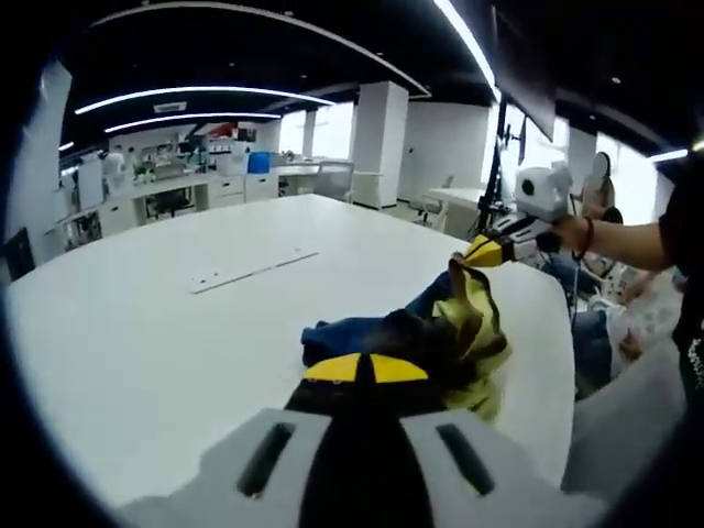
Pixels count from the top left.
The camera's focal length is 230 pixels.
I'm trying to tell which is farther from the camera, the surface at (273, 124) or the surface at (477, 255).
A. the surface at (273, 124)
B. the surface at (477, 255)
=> A
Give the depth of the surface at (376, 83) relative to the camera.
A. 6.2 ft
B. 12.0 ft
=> B
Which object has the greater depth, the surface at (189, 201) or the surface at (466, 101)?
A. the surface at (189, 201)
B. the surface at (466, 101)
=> B
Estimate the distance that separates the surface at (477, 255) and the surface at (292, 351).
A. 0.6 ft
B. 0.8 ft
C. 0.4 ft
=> B
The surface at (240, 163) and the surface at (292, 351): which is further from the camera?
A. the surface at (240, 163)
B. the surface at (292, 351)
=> A
